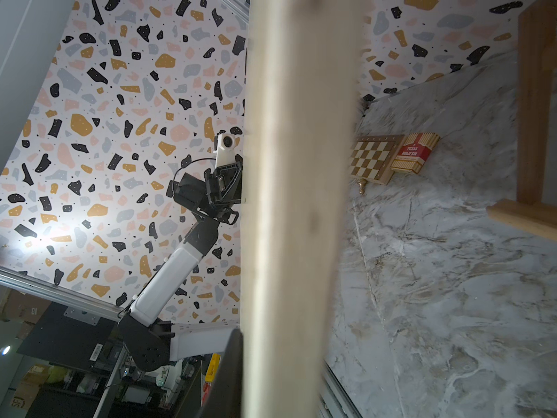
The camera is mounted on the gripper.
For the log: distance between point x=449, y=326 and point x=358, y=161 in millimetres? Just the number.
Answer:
445
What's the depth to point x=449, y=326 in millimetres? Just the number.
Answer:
394
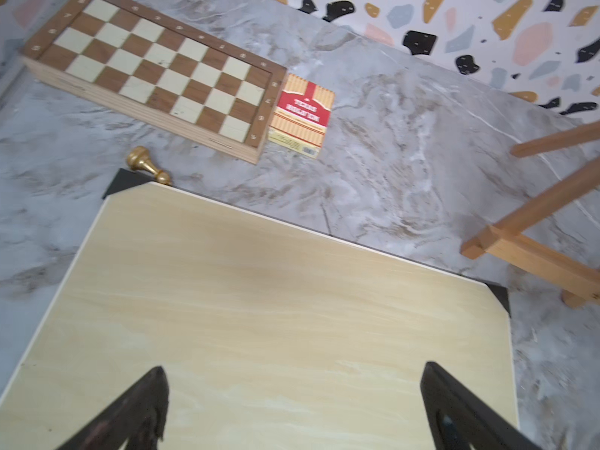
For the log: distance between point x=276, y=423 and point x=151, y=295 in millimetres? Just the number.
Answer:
152
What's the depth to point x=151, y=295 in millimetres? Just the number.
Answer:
222
